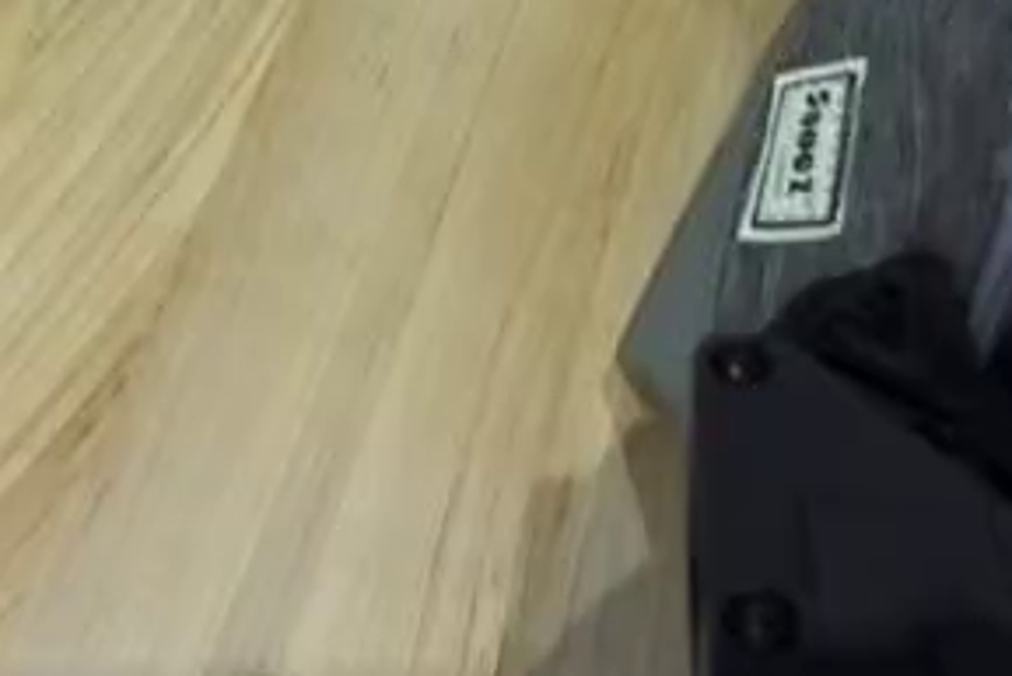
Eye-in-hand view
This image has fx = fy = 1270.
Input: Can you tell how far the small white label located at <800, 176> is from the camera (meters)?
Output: The camera is 0.22 meters from the small white label located at <800, 176>.
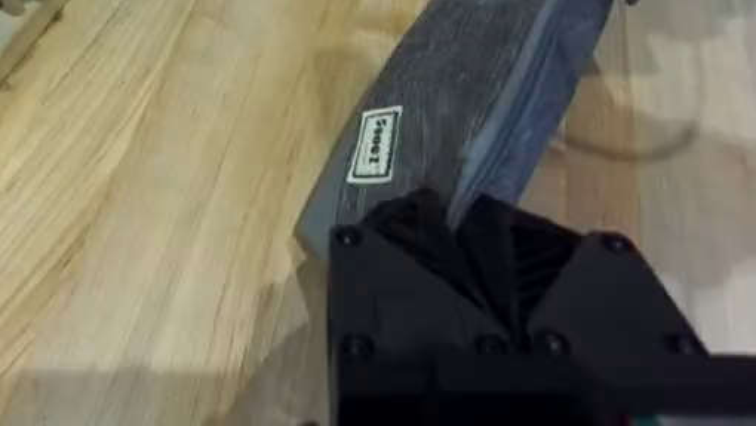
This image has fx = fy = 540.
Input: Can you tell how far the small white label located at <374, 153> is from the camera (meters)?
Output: The camera is 0.22 meters from the small white label located at <374, 153>.
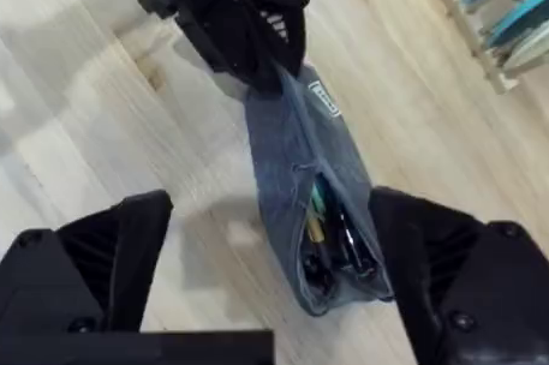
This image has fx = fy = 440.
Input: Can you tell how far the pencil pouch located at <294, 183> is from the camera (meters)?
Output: The camera is 0.36 meters from the pencil pouch located at <294, 183>.
